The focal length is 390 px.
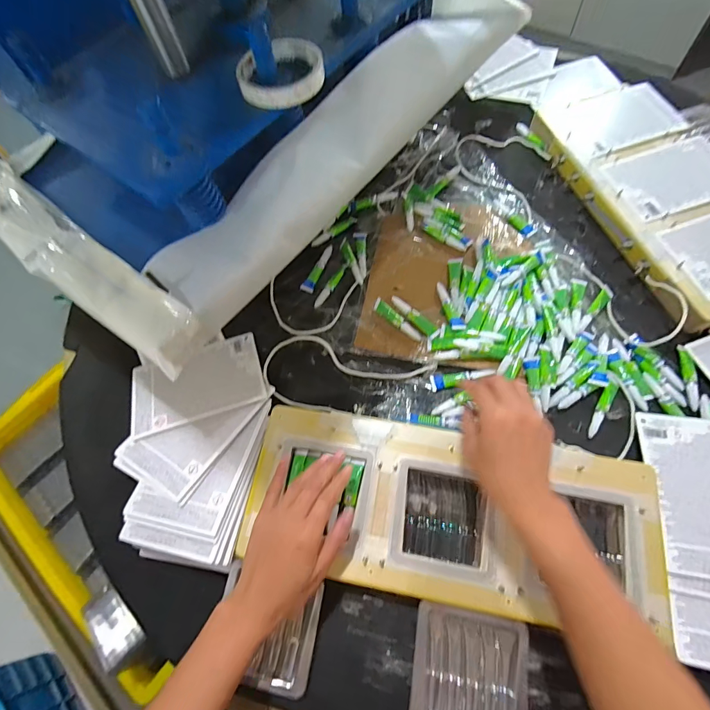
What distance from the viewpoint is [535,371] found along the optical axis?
0.484 meters

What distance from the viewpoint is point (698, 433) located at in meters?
0.438

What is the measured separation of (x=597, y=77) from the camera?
0.701 meters

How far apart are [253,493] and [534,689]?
339 mm

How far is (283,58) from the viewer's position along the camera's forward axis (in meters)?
0.420

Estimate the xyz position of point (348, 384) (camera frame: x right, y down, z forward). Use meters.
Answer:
(-0.008, 0.039, 0.518)

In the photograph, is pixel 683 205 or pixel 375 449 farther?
pixel 683 205

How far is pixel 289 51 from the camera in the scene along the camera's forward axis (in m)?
0.417

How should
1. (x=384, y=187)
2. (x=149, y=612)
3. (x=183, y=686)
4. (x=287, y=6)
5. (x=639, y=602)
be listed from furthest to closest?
(x=384, y=187) > (x=287, y=6) > (x=149, y=612) > (x=639, y=602) > (x=183, y=686)

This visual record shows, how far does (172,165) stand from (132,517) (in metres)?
0.373

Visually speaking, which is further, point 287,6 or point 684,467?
point 287,6

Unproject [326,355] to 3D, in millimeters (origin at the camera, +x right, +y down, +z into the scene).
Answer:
(-39, 0, 529)

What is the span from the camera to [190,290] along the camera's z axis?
1.288 ft

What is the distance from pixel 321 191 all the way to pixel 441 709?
0.540m

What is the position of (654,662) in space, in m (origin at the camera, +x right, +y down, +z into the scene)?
(0.202, 0.207, 0.261)

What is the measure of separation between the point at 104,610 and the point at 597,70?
118.6 centimetres

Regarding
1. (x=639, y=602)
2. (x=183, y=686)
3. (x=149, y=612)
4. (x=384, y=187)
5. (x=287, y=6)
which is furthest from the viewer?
(x=384, y=187)

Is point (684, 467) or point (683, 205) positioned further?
point (683, 205)

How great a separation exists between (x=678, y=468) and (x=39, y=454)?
3.306 feet

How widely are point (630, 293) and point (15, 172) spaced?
814 mm

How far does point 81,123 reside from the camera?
42.0 centimetres

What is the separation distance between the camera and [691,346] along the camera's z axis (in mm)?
489

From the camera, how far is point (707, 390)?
0.465 metres
